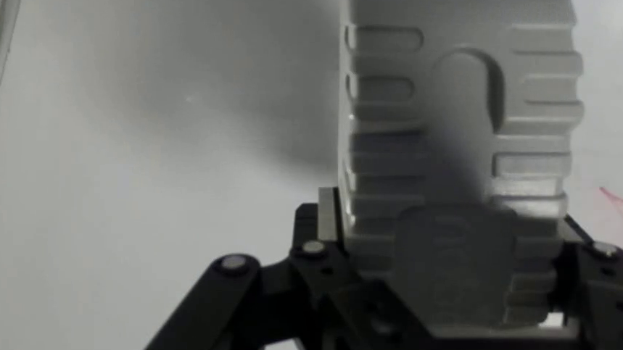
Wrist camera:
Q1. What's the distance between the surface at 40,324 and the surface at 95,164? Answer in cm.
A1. 12.7 centimetres

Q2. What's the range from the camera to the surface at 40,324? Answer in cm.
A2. 38.7 centimetres

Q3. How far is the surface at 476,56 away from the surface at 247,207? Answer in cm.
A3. 25.6 centimetres

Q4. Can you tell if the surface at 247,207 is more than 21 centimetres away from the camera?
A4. Yes

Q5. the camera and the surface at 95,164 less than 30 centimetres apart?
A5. No

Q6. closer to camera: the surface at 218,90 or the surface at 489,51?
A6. The surface at 489,51

